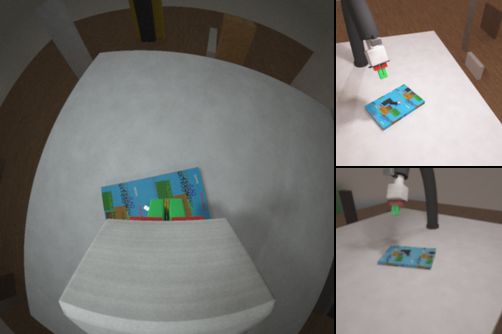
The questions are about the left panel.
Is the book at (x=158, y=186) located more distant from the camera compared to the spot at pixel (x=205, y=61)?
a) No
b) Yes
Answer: a
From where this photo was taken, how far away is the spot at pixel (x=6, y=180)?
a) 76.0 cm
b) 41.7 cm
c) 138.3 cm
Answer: c
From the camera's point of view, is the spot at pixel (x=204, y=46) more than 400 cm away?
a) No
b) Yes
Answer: a
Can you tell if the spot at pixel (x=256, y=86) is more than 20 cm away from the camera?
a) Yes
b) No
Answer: a
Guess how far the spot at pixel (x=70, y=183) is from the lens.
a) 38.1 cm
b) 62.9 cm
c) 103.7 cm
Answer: a
